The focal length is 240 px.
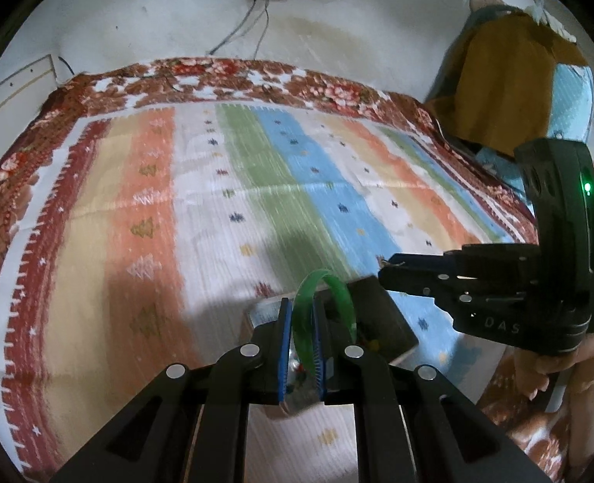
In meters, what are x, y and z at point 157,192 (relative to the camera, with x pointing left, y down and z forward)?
(0.215, -0.076, 0.318)

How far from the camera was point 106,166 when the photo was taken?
1.059 feet

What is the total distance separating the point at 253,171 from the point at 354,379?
1.326 ft

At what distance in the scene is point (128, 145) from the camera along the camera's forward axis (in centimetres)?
37.5

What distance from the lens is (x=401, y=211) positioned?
1.549 feet

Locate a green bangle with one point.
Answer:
[337,290]

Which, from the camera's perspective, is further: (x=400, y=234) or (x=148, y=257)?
(x=400, y=234)

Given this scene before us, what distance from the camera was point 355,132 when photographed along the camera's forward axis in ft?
2.35

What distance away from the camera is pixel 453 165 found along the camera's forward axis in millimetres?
887

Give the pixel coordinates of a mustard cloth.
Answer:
(506, 77)

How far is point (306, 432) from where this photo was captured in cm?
17.1

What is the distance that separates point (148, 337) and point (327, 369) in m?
0.20

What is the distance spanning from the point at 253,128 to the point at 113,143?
13.45 inches

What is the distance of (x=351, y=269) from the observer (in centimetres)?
32.6

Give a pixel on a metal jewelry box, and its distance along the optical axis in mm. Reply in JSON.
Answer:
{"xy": [378, 314], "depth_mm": 234}

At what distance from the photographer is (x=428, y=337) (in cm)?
27.6

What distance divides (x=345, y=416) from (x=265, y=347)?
185 millimetres

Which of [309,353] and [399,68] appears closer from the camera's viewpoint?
[309,353]

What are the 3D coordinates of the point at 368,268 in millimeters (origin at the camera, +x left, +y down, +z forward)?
(-103, 39, 333)

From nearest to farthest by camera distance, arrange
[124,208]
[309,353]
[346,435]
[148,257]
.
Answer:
[309,353]
[346,435]
[148,257]
[124,208]
